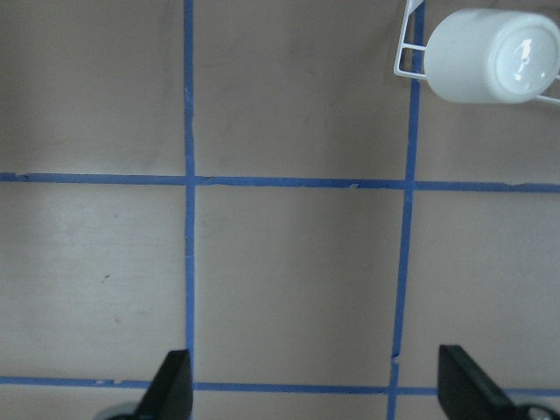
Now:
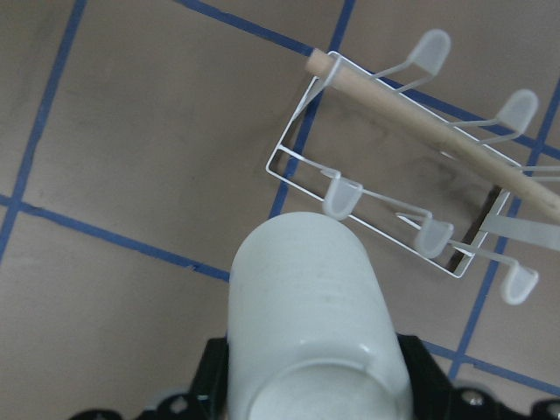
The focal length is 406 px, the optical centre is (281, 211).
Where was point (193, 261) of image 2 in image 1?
[354, 179]
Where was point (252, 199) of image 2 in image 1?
[390, 106]
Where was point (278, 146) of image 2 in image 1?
[402, 45]
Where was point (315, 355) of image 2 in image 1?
out of view
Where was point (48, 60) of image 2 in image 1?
[178, 45]
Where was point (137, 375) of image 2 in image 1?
[336, 295]
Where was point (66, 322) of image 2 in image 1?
[263, 267]
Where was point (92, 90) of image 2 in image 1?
[222, 58]
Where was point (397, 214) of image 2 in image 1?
hidden
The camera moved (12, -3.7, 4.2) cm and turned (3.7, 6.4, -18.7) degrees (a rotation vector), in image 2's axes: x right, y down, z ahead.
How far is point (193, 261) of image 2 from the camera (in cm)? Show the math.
Match in image 1: (354, 179)
Lens distortion: small
Corrected for the turn = (354, 179) rotated by (-3.7, -6.4, 18.7) degrees = (311, 223)
Disparity in x = 311 - 193 = 118 px
Pixels from centre = 311 - 281 = 30 px
Depth = (focal length × move right - pixels from centre × move ahead) / disparity = (406 × 12 - 30 × 4.2) / 118 = (4872 - 126) / 118 = 4746 / 118 = 40.2 cm
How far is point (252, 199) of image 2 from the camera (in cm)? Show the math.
Match in image 1: (390, 106)
Lens distortion: small
Corrected for the turn = (390, 106) rotated by (-3.7, -6.4, 18.7) degrees = (365, 167)
Disparity in x = 365 - 252 = 113 px
Pixels from centre = 365 - 281 = 84 px
Depth = (focal length × move right - pixels from centre × move ahead) / disparity = (406 × 12 - 84 × 4.2) / 113 = (4872 - 352.8) / 113 = 4519.2 / 113 = 40.0 cm
